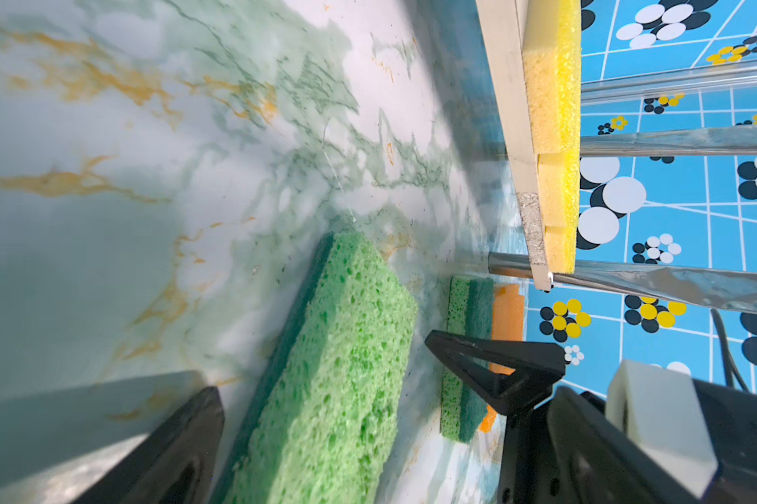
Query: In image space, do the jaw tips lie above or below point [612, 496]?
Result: Above.
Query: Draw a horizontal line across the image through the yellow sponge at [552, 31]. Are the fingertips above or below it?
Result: Below.
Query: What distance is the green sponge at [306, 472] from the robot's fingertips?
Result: 3.4 centimetres.
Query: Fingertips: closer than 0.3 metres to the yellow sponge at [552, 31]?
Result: Yes.
